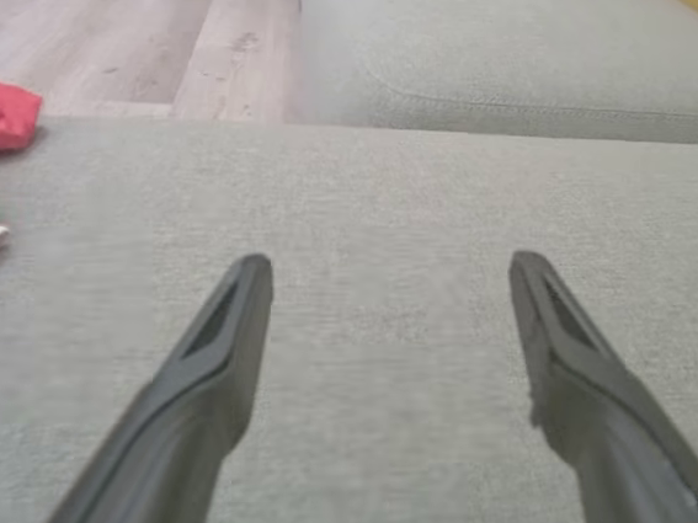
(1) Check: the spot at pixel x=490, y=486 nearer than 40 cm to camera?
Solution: Yes.
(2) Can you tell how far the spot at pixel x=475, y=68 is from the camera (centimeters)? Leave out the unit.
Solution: 55.4
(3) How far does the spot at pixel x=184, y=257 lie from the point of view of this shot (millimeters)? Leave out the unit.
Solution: 257
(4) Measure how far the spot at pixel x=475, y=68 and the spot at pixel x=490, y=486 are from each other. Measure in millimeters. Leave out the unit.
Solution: 454
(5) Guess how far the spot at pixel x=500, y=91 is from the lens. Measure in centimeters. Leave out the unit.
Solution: 54.2
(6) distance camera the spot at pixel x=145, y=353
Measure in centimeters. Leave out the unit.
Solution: 21.6
